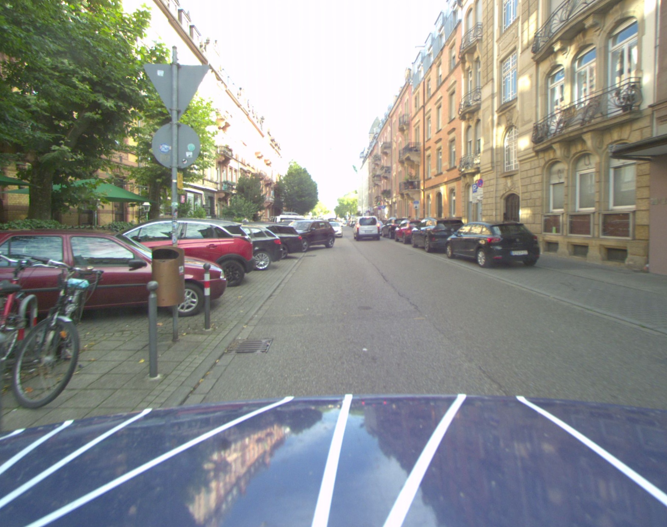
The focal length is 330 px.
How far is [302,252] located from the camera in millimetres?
14265

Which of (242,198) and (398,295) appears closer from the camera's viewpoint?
(398,295)

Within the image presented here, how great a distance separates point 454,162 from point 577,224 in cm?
1310

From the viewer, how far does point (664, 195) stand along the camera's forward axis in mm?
7690

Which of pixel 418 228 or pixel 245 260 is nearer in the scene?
pixel 245 260

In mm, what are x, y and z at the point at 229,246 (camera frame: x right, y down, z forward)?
(-2391, -412, 7902)

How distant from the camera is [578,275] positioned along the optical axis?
892 cm

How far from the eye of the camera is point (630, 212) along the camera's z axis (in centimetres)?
916

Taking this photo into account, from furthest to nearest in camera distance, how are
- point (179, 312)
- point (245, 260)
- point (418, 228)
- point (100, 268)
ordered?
1. point (418, 228)
2. point (245, 260)
3. point (100, 268)
4. point (179, 312)

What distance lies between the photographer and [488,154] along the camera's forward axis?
16.5m

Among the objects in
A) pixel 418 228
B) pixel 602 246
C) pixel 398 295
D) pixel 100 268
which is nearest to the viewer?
pixel 100 268

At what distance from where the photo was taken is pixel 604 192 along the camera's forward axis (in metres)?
9.73

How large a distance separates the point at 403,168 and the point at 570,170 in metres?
27.6

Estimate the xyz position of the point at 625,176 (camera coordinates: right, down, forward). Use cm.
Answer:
(866, -256, 927)

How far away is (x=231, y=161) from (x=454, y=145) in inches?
925

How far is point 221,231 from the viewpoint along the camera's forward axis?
791 centimetres

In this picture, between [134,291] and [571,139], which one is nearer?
[134,291]

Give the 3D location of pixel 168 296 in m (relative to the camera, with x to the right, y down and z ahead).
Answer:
(-1.86, 0.36, 3.95)

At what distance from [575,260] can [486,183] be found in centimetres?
754

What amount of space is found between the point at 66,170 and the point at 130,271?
8140 millimetres

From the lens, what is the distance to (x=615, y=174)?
31.4ft

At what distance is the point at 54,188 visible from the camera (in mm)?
10879

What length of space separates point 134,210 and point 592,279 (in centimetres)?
2208
